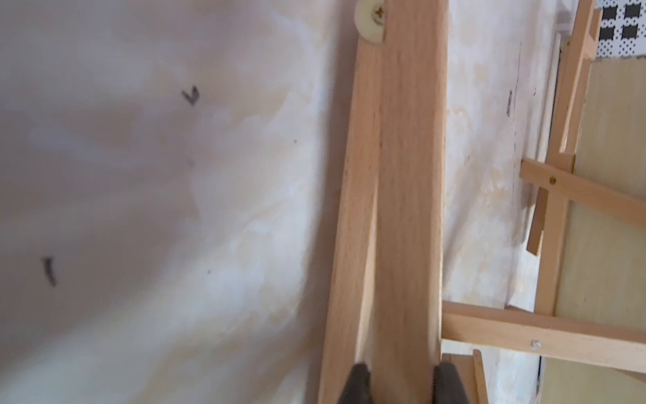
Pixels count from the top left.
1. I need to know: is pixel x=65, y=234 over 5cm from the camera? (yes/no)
Yes.
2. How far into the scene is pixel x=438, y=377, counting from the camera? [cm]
7.9cm.
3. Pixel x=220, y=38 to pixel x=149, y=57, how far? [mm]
19mm.
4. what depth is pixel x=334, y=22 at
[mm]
125mm.
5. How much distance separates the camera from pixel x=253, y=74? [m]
0.109m.
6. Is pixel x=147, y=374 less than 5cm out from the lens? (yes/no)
No.
